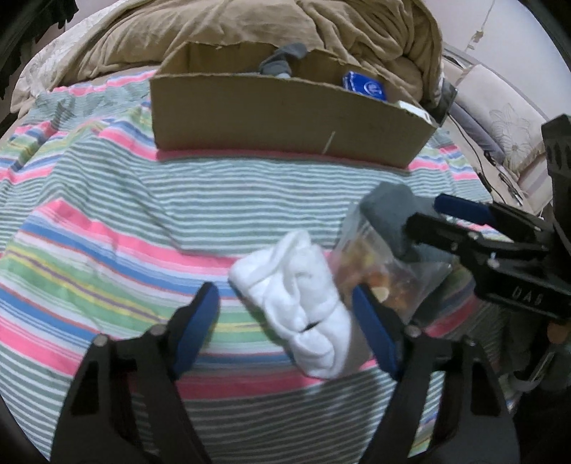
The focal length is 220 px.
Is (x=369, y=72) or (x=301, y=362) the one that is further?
(x=369, y=72)

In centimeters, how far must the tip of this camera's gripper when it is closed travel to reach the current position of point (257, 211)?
5.1

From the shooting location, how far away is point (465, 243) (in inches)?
3.52

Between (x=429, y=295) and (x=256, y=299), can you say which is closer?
(x=256, y=299)

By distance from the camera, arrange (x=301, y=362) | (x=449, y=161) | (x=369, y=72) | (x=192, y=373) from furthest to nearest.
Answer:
(x=449, y=161) > (x=369, y=72) > (x=301, y=362) > (x=192, y=373)

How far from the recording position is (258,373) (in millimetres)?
101

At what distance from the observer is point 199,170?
0.14 meters

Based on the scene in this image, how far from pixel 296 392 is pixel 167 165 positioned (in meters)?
0.18

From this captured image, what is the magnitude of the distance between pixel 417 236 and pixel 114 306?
0.18m

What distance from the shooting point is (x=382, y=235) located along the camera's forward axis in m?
0.14

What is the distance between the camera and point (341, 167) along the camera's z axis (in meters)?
0.18

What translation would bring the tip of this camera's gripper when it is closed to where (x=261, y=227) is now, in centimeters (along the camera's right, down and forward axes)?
(-1.4, -3.7, 0.9)

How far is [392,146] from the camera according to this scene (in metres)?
0.18

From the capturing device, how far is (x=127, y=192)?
0.12m

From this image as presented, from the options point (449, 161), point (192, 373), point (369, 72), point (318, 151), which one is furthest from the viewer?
point (449, 161)

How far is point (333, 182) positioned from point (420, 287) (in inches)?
4.10

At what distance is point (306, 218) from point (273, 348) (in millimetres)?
88

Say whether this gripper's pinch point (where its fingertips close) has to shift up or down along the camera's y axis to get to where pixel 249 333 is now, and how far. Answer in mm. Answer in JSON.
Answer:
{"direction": "down", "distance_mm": 25}

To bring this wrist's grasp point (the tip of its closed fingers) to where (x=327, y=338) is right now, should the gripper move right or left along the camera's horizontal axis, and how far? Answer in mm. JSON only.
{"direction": "right", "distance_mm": 23}

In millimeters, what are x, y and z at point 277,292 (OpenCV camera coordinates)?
(-4, 32, 109)

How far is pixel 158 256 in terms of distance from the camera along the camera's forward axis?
0.380ft

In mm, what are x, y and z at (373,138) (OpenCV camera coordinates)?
(79, -82, 171)

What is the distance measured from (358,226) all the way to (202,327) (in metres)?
0.12

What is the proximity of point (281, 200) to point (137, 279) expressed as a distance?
105 mm

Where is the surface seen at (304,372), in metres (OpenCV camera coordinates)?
(0.012, 0.086, 0.112)

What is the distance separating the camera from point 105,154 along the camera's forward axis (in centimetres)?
11.2
